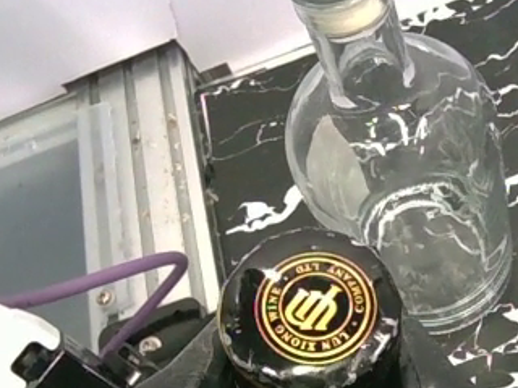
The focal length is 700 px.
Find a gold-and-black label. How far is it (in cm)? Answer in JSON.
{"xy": [314, 298], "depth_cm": 11.2}
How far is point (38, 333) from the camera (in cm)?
26.4
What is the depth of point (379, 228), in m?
0.296
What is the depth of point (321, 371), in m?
0.106
